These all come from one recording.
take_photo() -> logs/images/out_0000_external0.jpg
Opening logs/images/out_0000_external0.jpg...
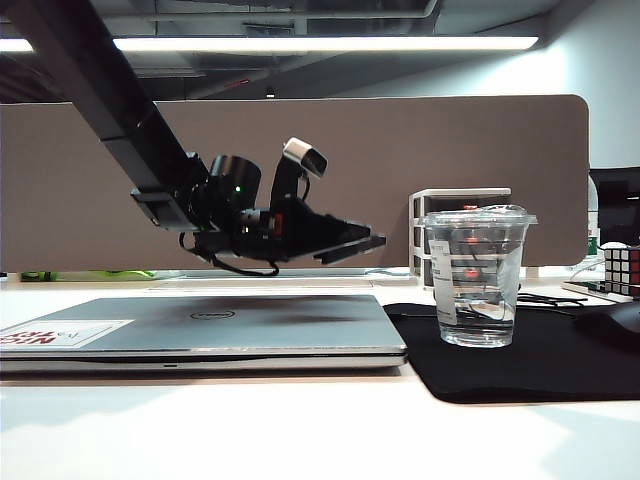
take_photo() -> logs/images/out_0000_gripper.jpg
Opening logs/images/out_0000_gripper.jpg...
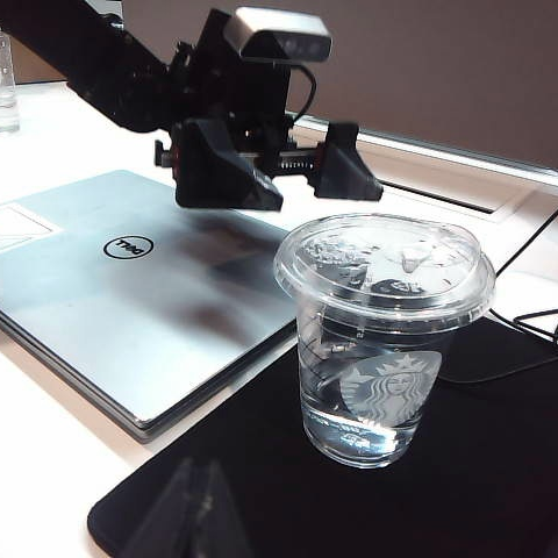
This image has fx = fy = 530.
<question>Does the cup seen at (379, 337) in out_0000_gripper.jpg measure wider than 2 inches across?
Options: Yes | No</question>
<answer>Yes</answer>
